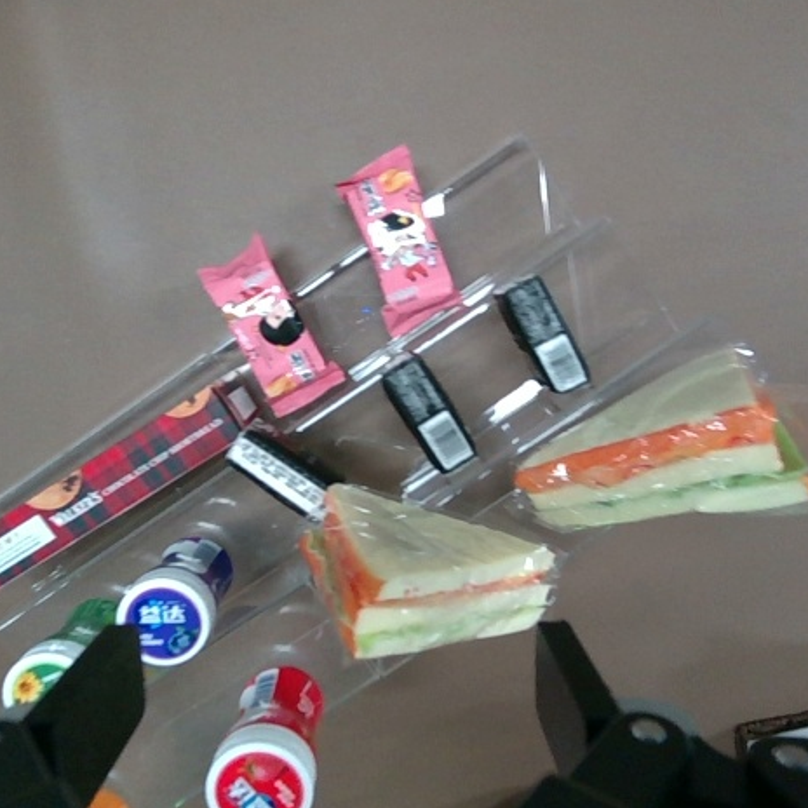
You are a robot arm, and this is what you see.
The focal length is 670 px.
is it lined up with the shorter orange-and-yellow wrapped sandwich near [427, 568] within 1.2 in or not no
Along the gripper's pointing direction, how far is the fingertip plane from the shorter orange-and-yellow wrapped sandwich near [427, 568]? 6.6 in
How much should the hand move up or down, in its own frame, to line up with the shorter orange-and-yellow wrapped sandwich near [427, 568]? down 2.0 in
